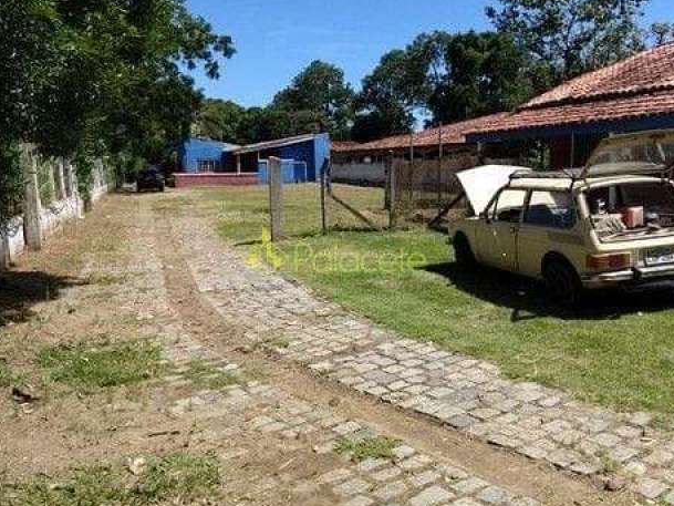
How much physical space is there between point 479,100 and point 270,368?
59168 mm

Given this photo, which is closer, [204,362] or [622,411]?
[622,411]

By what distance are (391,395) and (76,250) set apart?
36.8 ft

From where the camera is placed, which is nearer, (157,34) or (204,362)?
(204,362)

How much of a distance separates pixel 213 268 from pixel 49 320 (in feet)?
13.4

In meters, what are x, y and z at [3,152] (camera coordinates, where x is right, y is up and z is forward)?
(-4.20, 1.27, 8.70)

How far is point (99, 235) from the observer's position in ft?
59.6

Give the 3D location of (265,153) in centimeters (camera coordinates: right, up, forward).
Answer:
(-567, 785, 5448)

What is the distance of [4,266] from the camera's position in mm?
12209

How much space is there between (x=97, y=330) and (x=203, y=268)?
174 inches

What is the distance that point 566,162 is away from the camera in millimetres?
16548

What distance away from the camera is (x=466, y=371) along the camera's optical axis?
628cm

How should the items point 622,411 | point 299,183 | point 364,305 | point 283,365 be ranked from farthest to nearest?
point 299,183
point 364,305
point 283,365
point 622,411

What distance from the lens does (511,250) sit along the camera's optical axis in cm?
942

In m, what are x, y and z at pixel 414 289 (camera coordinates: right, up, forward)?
(1.10, -0.52, 9.79)

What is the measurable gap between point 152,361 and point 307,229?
10.7m

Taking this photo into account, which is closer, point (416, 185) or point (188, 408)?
point (188, 408)

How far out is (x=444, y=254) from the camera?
41.4 feet

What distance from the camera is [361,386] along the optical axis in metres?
6.04

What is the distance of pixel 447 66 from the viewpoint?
66.8m

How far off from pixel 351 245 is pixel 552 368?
8.36 meters

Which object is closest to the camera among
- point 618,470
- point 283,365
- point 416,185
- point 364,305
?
point 618,470

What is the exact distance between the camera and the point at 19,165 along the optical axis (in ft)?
31.6
